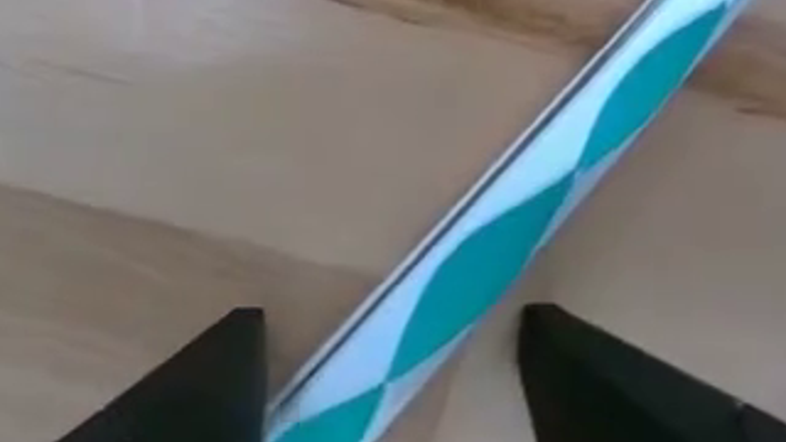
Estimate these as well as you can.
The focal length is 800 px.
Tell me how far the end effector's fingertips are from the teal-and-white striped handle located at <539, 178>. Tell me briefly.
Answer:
About 3.1 cm.
